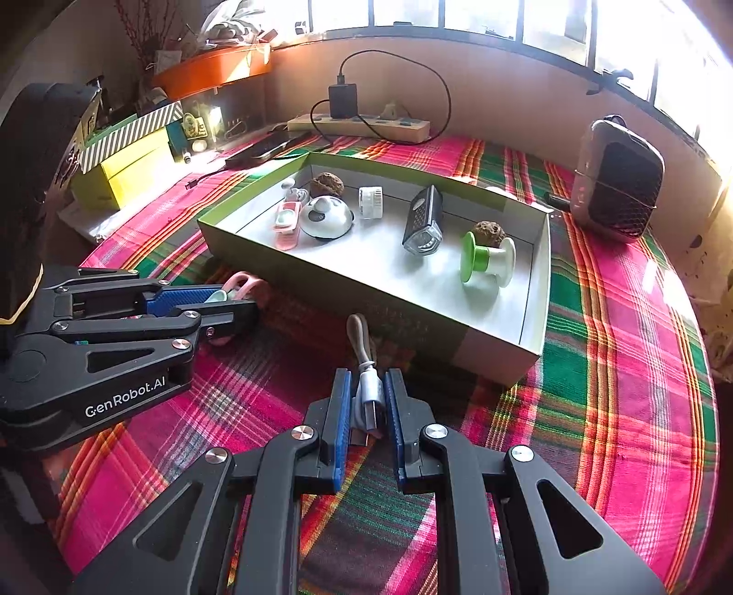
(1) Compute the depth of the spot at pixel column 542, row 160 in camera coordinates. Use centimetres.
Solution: Approx. 38.8cm
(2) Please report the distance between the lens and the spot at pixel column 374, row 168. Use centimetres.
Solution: Approx. 24.3cm
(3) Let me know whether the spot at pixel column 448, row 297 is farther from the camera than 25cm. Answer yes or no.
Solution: No
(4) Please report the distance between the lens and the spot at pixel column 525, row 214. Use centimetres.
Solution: Approx. 19.7cm
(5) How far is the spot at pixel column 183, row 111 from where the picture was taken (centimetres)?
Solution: Approx. 40.7cm
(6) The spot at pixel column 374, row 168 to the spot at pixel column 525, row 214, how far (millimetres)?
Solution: Approx. 143mm
